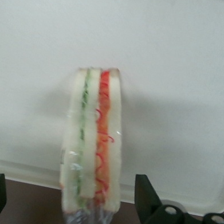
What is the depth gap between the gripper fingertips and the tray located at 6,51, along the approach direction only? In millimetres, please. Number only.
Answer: 104
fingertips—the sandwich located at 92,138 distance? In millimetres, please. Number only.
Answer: 63
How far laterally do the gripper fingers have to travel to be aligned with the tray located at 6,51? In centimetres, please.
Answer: 8.0 to the left
